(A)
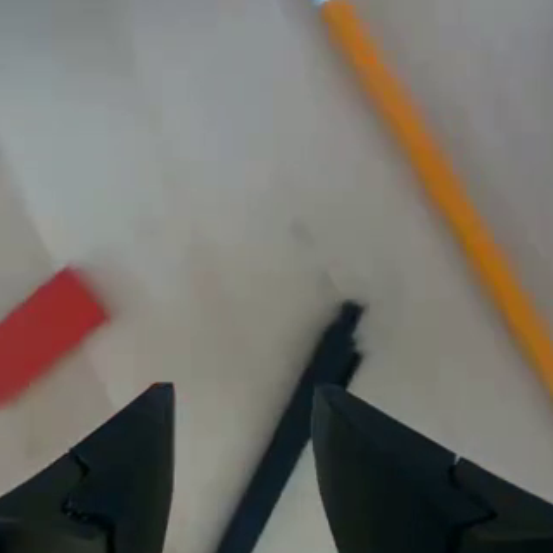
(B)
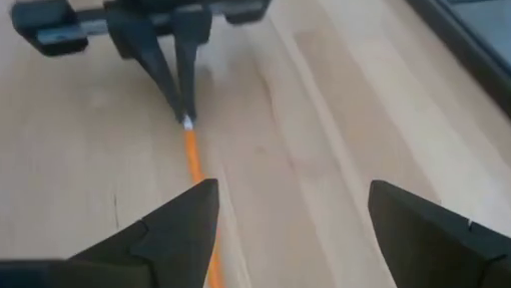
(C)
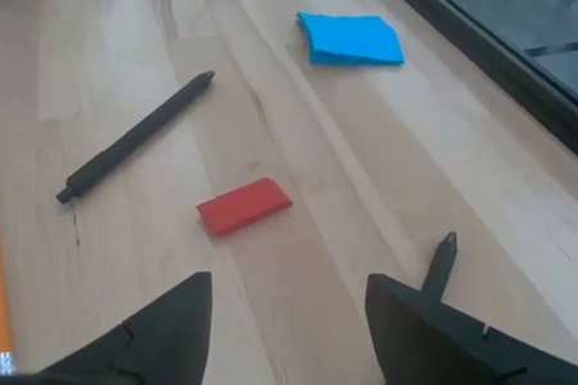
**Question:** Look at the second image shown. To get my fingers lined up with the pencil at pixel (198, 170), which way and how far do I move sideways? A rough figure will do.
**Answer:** Roughly 60 mm to the left for the pencil at pixel (198, 170).

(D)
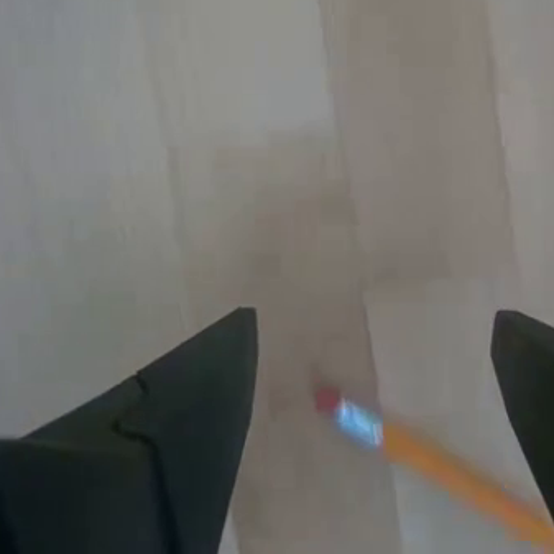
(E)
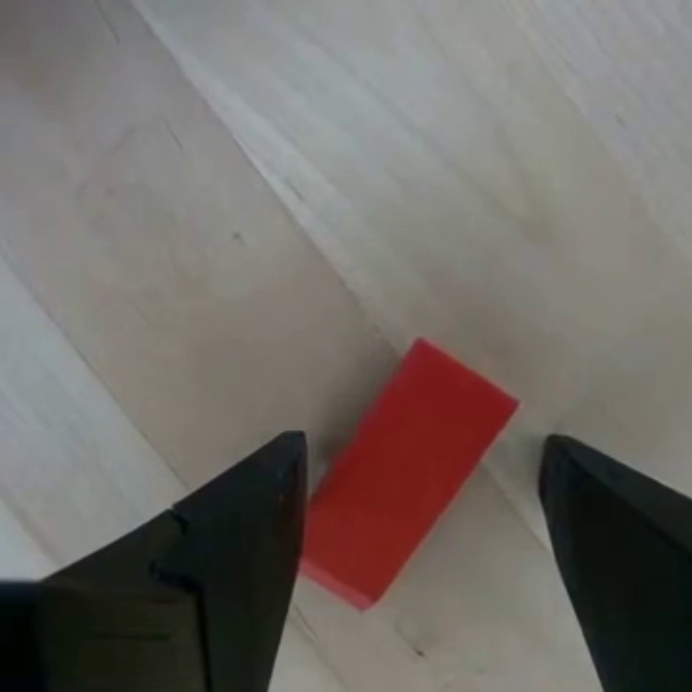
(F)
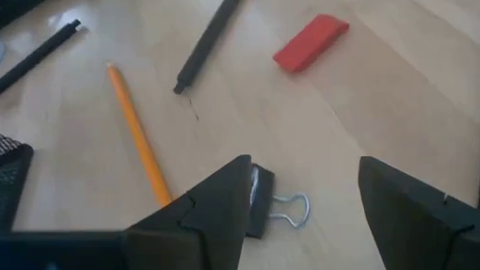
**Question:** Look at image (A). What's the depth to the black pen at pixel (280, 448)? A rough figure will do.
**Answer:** It's roughly 165 mm from the lens.

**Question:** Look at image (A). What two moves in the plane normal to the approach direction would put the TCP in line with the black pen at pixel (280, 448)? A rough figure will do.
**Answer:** That's 15 mm to the right and 39 mm down.

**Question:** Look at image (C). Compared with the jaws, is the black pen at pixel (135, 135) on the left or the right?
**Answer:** Going by the photo, left.

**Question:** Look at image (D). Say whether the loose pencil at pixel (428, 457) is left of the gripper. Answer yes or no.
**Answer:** No

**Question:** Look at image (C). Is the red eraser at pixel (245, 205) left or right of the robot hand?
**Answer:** Left, as far as I can tell.

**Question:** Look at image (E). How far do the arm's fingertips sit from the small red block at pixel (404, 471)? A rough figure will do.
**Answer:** Approximately 7 mm.

